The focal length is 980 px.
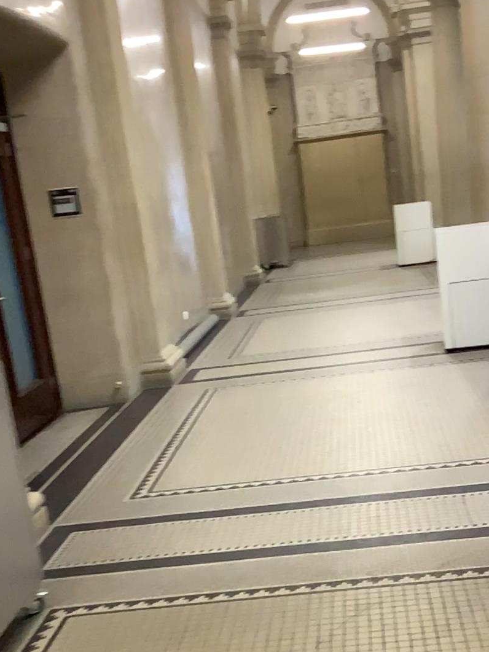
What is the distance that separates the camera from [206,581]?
389 cm

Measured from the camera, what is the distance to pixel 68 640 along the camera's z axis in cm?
351

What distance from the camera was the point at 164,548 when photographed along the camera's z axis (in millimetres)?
4314

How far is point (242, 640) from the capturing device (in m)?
3.32

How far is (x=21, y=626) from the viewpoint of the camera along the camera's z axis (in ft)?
12.0

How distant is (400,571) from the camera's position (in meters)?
3.70

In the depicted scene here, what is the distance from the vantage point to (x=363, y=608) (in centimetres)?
344
